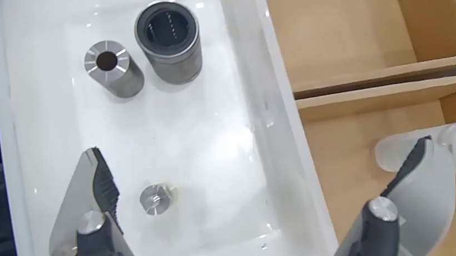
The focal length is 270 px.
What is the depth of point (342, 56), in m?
0.299
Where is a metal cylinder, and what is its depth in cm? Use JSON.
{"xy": [165, 31], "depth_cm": 23.4}
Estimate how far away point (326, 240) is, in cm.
17.4
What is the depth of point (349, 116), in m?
0.290
